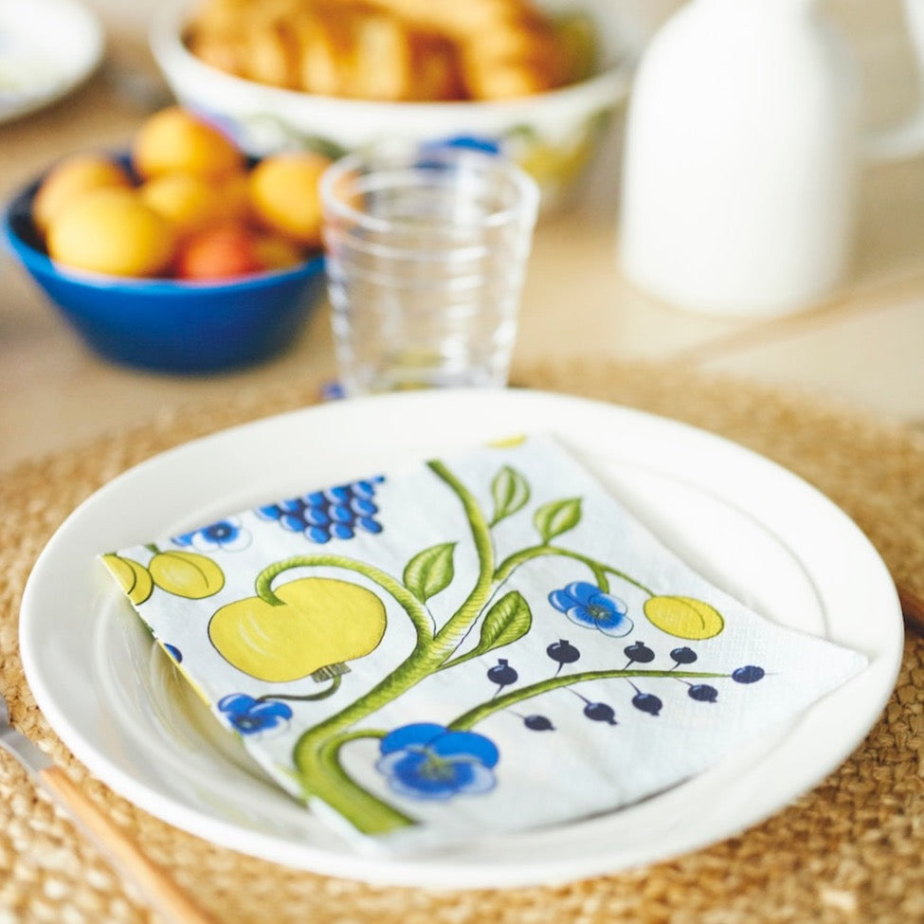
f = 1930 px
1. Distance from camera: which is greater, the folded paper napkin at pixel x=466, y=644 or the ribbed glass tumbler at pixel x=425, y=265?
The ribbed glass tumbler
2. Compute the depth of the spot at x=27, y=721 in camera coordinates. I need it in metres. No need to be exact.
Roughly 0.57 metres
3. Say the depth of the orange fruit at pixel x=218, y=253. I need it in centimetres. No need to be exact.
Roughly 76 centimetres
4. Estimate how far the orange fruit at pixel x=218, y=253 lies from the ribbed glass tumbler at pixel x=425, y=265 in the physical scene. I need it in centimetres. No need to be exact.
Roughly 11 centimetres
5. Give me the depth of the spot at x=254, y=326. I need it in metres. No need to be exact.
Roughly 0.78 metres
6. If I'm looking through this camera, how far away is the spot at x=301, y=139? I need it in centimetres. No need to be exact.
Roughly 89 centimetres
